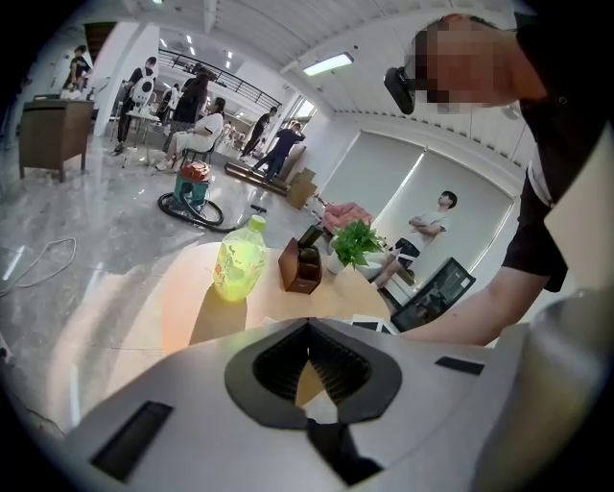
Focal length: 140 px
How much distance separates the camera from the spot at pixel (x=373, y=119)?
94.3 in
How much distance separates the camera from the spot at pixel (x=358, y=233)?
22.9 in
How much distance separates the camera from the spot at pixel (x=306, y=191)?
131.4 in
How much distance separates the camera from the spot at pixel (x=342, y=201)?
124.3 in
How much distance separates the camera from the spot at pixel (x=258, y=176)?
131.7 in
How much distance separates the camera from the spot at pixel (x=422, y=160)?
77.4 in
